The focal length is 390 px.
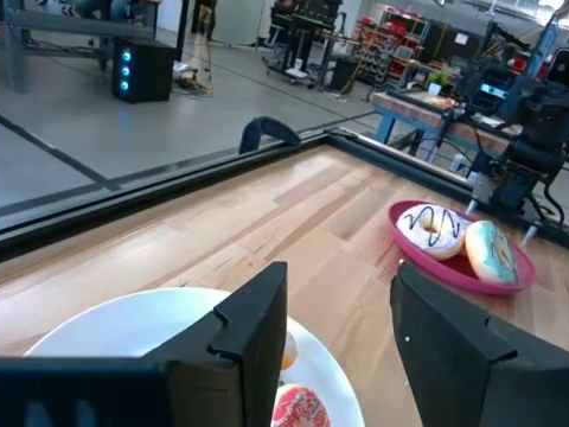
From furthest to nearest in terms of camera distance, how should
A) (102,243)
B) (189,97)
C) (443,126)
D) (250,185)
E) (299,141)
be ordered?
1. (189,97)
2. (443,126)
3. (299,141)
4. (250,185)
5. (102,243)

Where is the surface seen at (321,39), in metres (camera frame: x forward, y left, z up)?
(5.274, -0.522, 2.393)

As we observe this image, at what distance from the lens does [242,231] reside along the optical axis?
43.3 centimetres

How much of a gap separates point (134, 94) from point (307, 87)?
2692mm

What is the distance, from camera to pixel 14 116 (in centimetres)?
287.4

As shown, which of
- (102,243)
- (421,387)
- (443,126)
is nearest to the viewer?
(421,387)

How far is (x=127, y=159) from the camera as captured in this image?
273.4cm

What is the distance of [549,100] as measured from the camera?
46.7 centimetres

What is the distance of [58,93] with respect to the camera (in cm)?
353.9

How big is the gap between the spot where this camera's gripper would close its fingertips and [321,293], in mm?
266

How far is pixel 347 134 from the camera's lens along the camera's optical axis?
84.9cm

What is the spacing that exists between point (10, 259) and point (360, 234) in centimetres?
36.4

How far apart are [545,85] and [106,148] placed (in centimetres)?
281.6

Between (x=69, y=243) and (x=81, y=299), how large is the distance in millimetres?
74

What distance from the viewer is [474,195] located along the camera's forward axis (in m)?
0.70

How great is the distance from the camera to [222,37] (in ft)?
18.59

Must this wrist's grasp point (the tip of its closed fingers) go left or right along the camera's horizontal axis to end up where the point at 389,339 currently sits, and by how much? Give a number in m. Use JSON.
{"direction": "right", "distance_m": 0.076}

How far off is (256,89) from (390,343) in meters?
5.40

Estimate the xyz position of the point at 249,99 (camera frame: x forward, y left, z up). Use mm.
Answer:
(4983, 439, 1468)

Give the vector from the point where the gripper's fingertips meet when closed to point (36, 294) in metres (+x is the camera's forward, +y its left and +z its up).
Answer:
(0.182, 0.198, -0.039)

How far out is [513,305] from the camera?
17.01 inches

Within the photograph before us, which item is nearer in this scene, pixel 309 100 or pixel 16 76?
pixel 16 76

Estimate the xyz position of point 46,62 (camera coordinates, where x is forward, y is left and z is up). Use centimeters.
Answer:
(420.4, 249.4, 159.2)

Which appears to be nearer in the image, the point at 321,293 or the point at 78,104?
the point at 321,293

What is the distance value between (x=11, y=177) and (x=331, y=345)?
2451 mm

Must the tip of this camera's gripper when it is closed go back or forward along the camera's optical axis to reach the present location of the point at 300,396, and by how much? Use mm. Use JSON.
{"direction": "forward", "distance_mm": 109}
